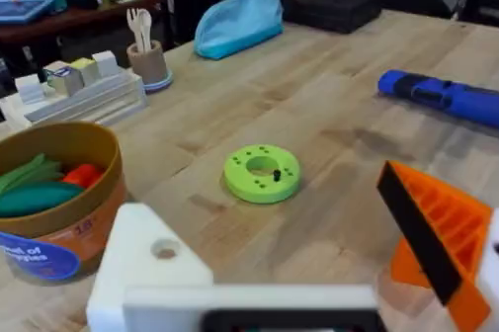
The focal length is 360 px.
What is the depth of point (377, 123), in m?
0.507
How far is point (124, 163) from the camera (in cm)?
47.4
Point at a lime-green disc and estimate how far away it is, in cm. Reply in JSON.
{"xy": [263, 172], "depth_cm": 43.5}
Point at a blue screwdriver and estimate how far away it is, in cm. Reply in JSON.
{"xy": [456, 100], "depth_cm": 48.2}
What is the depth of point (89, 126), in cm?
37.0
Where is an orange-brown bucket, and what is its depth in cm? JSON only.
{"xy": [46, 206], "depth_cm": 28.8}
